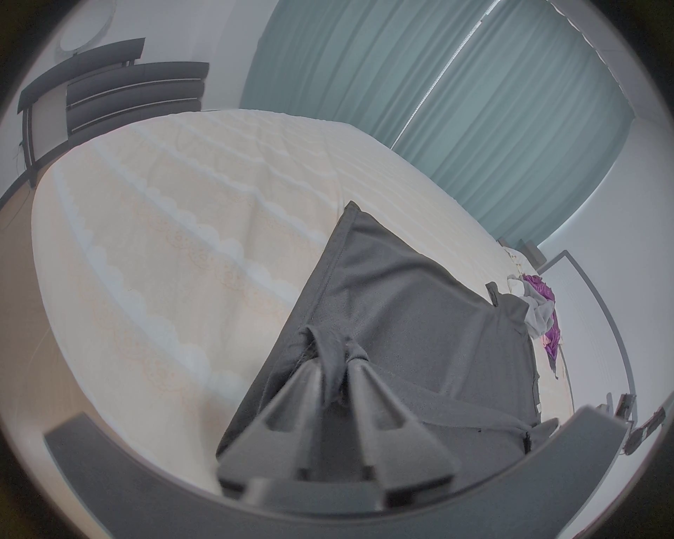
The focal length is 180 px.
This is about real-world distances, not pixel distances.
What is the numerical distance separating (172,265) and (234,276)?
0.156ft

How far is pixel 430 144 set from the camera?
1.131 meters

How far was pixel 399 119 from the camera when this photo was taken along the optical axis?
110.4 cm

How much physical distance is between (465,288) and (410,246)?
4.93 inches

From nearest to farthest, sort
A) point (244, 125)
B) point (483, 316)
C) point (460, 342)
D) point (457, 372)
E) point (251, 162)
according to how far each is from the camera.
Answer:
point (457, 372)
point (460, 342)
point (251, 162)
point (483, 316)
point (244, 125)

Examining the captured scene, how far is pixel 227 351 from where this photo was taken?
9.6 centimetres

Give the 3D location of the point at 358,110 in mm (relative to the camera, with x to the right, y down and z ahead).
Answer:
(175, -1284, 1165)

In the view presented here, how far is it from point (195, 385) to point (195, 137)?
0.340 metres

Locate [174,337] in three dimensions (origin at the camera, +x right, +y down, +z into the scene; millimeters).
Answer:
(-98, 41, 83)

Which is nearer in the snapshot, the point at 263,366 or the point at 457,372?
the point at 263,366

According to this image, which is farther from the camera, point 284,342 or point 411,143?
point 411,143

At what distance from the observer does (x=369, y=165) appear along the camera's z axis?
1.535 ft

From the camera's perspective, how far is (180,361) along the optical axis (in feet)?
0.257

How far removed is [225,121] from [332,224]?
354 mm

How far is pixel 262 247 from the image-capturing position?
0.152 m

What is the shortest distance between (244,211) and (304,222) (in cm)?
6.5

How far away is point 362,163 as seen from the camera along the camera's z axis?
0.444 m

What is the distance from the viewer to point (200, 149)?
0.194 meters

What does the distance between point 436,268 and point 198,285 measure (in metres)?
0.280

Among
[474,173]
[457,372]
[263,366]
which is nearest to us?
[263,366]

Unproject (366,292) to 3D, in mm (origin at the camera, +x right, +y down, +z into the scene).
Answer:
(28, 21, 168)

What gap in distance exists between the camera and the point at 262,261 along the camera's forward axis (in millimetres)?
144

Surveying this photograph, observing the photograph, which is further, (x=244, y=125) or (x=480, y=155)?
(x=480, y=155)
